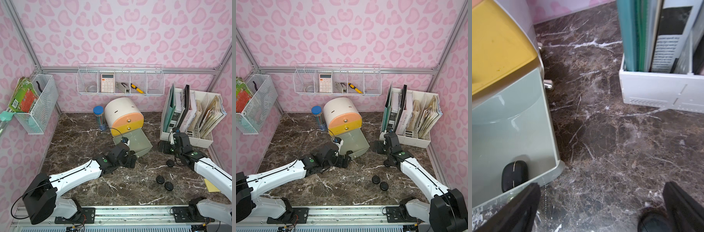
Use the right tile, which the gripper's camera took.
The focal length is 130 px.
claw alignment to the file rack at <696, 96> (cm): 13.0 to the right; 3.2 up
the file rack at <696, 96> forward distance from tips along the tool axis (cm): 10.8
